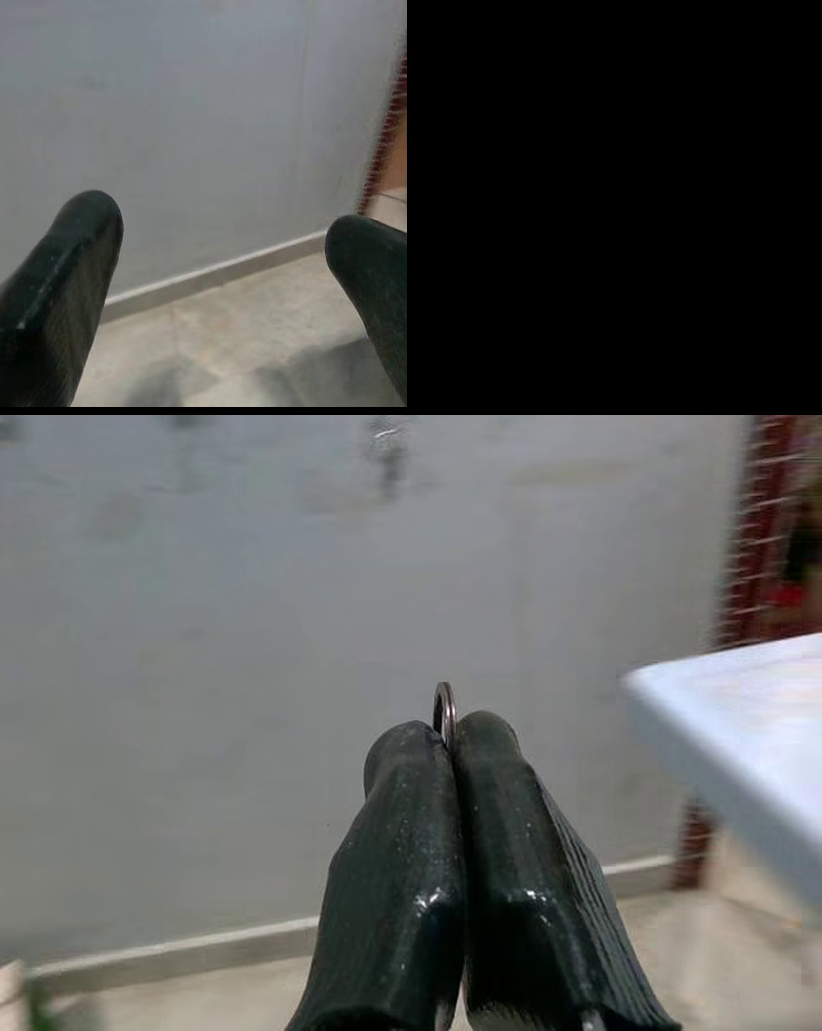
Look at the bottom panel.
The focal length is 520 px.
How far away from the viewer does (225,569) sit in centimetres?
72.4

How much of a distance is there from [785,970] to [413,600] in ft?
2.926

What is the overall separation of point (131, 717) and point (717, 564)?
915 millimetres

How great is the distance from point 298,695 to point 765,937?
3.120 feet

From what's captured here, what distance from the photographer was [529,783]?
0.071m

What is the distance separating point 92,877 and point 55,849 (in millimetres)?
79

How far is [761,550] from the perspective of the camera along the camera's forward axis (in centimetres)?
76.3

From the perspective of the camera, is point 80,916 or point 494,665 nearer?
point 494,665

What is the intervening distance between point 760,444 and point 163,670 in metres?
0.916

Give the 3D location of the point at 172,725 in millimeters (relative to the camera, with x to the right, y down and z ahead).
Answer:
(-359, 17, 795)

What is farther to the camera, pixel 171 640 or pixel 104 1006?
pixel 104 1006

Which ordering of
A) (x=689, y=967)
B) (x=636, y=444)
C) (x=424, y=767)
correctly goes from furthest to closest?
(x=689, y=967) → (x=636, y=444) → (x=424, y=767)

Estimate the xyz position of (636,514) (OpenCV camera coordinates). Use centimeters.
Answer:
(33.2, -28.9, 74.7)

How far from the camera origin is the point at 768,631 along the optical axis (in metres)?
0.795

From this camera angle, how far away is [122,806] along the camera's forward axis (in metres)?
0.850

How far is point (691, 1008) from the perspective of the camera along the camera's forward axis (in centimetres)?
84.1

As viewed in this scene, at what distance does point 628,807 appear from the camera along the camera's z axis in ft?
3.021

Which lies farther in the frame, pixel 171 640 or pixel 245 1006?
pixel 245 1006

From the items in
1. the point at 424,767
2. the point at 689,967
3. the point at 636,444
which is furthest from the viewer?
the point at 689,967

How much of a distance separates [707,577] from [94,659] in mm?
922

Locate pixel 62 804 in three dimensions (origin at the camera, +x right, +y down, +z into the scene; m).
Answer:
(-0.560, 0.148, 0.842)

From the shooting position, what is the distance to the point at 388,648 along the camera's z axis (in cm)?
77.1

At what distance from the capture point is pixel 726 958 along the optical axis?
3.017 ft
